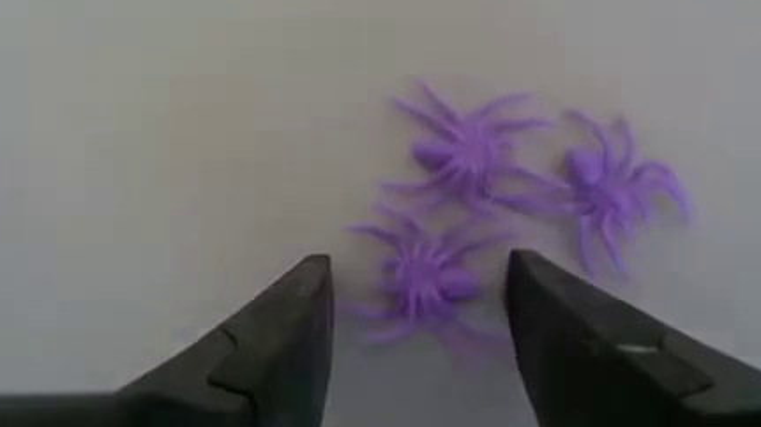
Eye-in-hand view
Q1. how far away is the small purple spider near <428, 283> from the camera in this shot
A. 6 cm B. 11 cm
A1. B. 11 cm

